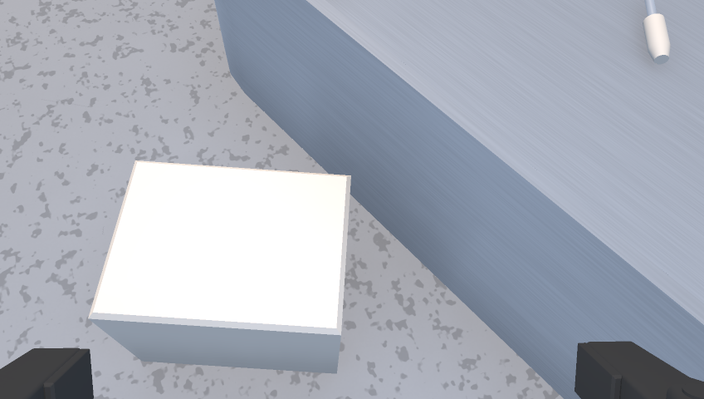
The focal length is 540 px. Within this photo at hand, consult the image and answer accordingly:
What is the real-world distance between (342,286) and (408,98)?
0.053m

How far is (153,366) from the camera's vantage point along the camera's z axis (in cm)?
18.1

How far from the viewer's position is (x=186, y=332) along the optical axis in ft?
0.478

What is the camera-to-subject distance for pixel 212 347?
0.521 feet

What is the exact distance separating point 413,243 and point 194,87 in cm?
12.0

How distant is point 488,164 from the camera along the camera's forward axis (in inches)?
5.35

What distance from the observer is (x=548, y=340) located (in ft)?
0.546

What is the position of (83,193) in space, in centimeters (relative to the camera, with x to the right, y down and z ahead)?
(-10.5, -0.2, 21.2)

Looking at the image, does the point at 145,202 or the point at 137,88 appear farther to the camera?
the point at 137,88

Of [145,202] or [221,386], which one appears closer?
[145,202]

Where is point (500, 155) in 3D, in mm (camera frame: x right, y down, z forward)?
(36, -11, 131)

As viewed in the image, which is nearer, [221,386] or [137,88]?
[221,386]

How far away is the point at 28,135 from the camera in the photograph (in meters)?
0.224

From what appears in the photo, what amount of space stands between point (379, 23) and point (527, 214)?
156 millimetres

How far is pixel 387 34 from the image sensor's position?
257 mm

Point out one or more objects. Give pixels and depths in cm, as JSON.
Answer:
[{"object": "plug", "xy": [656, 34], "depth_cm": 25.4}, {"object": "block", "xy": [227, 268], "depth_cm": 14.6}]

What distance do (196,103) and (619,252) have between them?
180 mm

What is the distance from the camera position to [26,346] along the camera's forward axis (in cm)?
18.2
